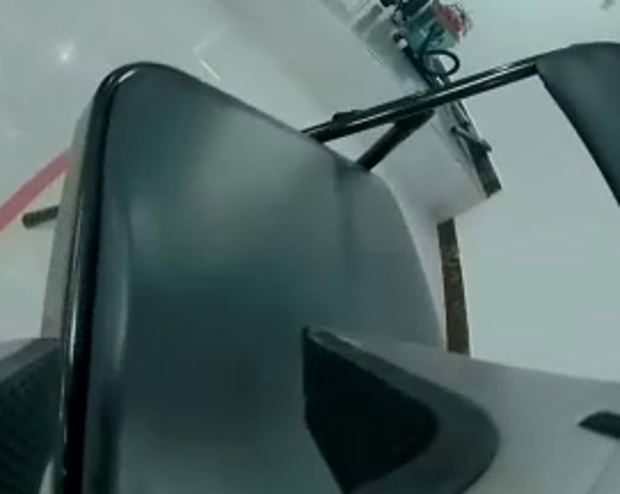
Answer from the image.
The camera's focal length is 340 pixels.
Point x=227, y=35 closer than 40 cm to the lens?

no

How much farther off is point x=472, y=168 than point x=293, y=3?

70.1 cm

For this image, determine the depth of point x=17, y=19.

46.4 cm

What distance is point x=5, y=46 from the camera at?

43.6 cm

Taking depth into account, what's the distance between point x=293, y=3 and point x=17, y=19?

105.5 cm

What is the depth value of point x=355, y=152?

147.2 cm

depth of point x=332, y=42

129.9 cm

